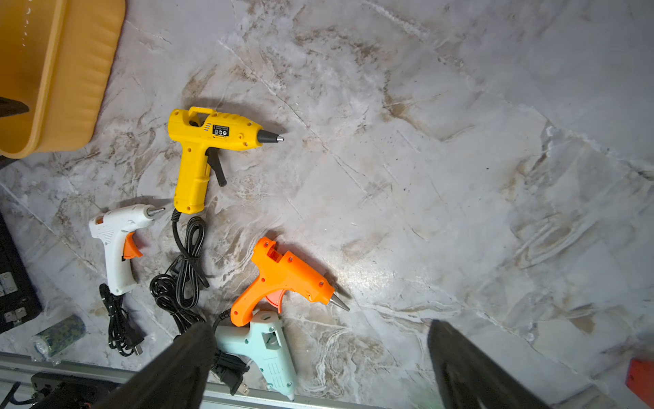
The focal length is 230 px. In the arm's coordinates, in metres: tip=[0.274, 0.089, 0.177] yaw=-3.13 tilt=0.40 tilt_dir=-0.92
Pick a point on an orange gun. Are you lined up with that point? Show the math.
Orange gun: pixel (284, 273)
Where the gripper would land: (360, 230)
Offset right in the image: about -0.082 m
Offset up in the image: about -0.047 m
Image right, in the arm's axes = (cos(yaw), sin(yaw)) = (cos(-3.13), sin(-3.13)) = (-1.000, -0.012)
Image up, in the arm's axes = (-sin(yaw), cos(yaw)) = (0.012, -1.000)
Move = offset right * image right + offset up * image up = -0.082 * (-1.000, -0.012) + (-0.047) * (0.012, -1.000) = (0.081, 0.048) m
Goal = tip + move = (0.274, 0.089) + (0.081, 0.048) = (0.355, 0.137) m
Distance to move = sqrt(0.081^2 + 0.048^2) = 0.094 m
Lined up (within 0.02 m)? 0.094 >= 0.02, so no
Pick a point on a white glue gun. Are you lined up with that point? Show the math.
White glue gun: pixel (112, 226)
Where the gripper would land: (360, 230)
Offset right in the image: about -0.325 m
Offset up in the image: about -0.010 m
Image right, in the arm's axes = (cos(yaw), sin(yaw)) = (cos(-3.13), sin(-3.13)) = (-1.000, -0.012)
Image up, in the arm's axes = (-sin(yaw), cos(yaw)) = (0.012, -1.000)
Move = offset right * image right + offset up * image up = -0.325 * (-1.000, -0.012) + (-0.010) * (0.012, -1.000) = (0.325, 0.014) m
Goal = tip + move = (0.274, 0.089) + (0.325, 0.014) = (0.599, 0.103) m
Distance to move = sqrt(0.325^2 + 0.014^2) = 0.325 m
Lined up (within 0.02 m)? 0.325 >= 0.02, so no
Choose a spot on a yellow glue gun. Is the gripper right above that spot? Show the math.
Yellow glue gun: pixel (228, 131)
Where the gripper would land: (360, 230)
Offset right in the image: about -0.137 m
Offset up in the image: about 0.099 m
Image right, in the arm's axes = (cos(yaw), sin(yaw)) = (cos(-3.13), sin(-3.13)) = (-1.000, -0.012)
Image up, in the arm's axes = (-sin(yaw), cos(yaw)) = (0.012, -1.000)
Move = offset right * image right + offset up * image up = -0.137 * (-1.000, -0.012) + 0.099 * (0.012, -1.000) = (0.138, -0.097) m
Goal = tip + move = (0.274, 0.089) + (0.138, -0.097) = (0.412, -0.008) m
Distance to move = sqrt(0.138^2 + (-0.097)^2) = 0.169 m
Lined up (within 0.02 m)? 0.169 >= 0.02, so no
